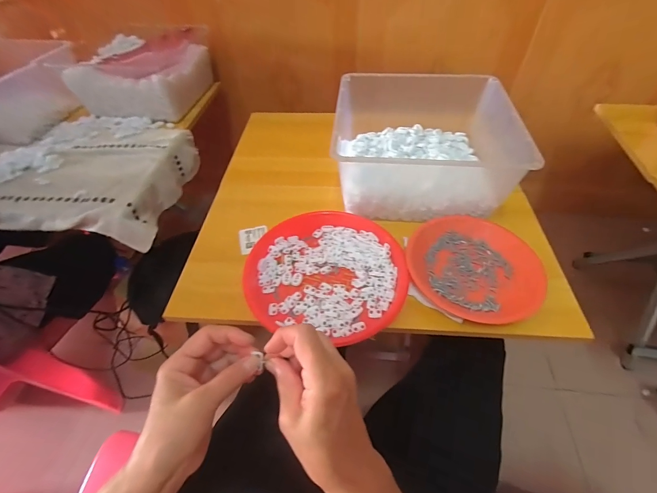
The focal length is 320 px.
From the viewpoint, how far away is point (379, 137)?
2.205 ft

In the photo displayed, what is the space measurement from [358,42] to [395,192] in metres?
0.535

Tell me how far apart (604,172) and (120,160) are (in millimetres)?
1269

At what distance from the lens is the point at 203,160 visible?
1.007 m

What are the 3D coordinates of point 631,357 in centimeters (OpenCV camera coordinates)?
(79.5, 29.2, 83.9)

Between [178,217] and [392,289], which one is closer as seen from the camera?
[392,289]

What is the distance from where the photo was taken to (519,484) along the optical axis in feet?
2.117

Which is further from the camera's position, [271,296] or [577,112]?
[577,112]

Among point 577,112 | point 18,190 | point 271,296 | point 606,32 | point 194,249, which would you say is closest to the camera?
point 271,296

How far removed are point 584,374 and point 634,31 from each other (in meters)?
0.873

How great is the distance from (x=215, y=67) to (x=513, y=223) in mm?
877

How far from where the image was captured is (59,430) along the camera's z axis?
0.820 m

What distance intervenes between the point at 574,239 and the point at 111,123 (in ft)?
4.463

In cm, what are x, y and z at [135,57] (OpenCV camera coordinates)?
(-43.2, -42.2, 71.8)

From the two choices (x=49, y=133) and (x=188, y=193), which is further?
(x=188, y=193)

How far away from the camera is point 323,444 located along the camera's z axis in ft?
0.783

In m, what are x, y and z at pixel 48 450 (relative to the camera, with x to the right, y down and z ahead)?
(-0.701, 0.512, 0.804)

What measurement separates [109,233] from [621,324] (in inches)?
49.74

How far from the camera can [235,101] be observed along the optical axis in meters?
1.013

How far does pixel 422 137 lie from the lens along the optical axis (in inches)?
26.14

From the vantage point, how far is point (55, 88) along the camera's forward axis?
0.715 m

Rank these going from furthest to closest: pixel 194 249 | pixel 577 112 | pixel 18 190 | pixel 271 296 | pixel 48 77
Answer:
1. pixel 577 112
2. pixel 48 77
3. pixel 18 190
4. pixel 194 249
5. pixel 271 296

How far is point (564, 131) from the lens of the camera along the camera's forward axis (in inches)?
38.70
